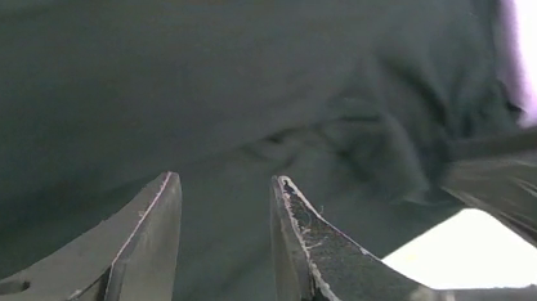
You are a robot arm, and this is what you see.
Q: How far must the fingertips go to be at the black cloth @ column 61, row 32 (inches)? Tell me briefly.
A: About 3.6 inches.
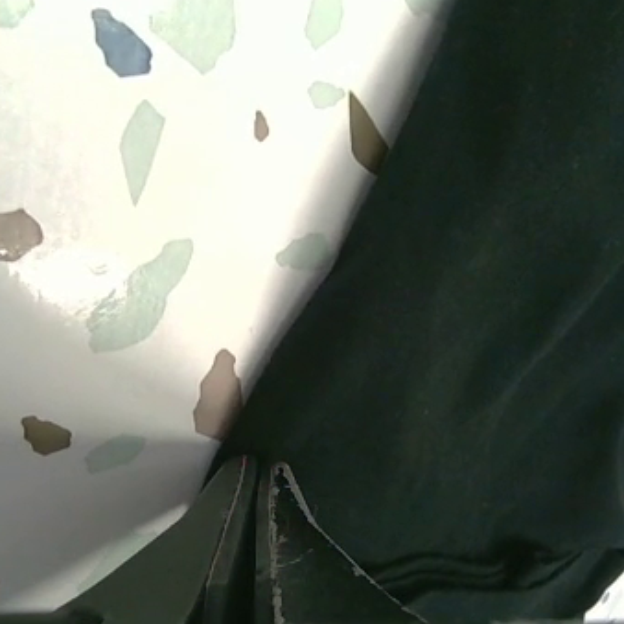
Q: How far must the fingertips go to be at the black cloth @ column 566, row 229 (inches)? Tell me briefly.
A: About 3.8 inches.
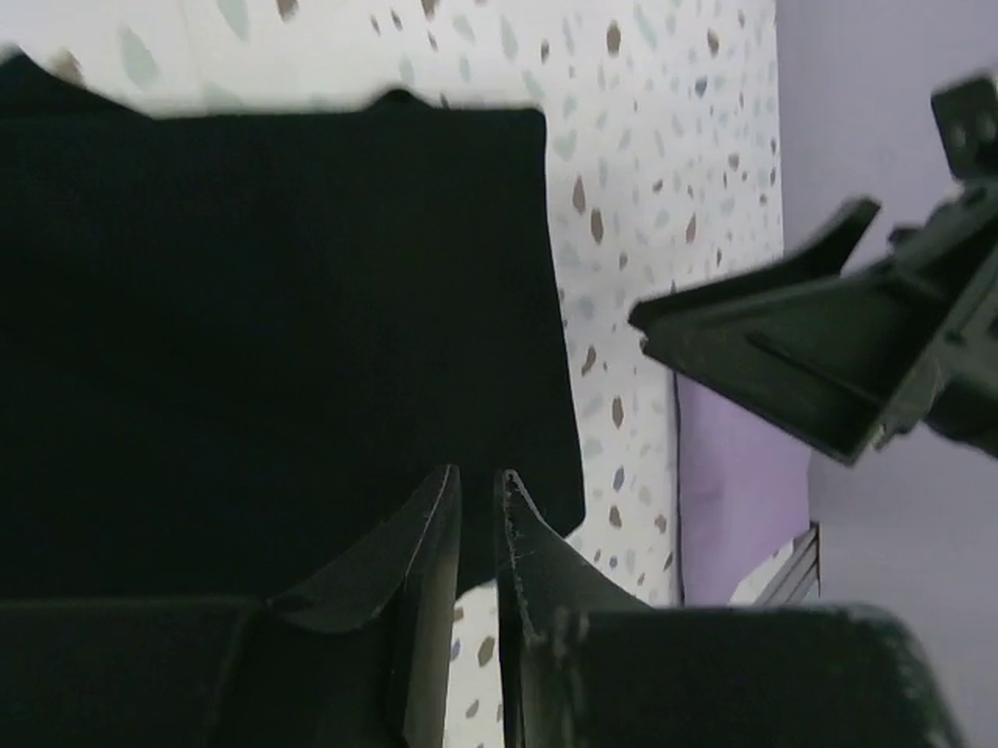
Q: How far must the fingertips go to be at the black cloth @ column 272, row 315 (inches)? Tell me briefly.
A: About 4.2 inches.
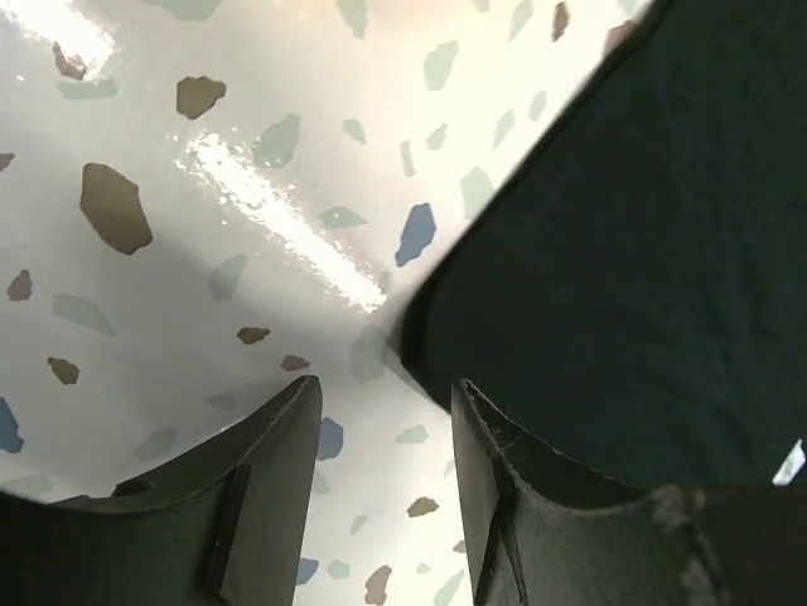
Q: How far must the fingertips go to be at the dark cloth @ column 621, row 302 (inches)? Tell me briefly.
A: About 5.5 inches.
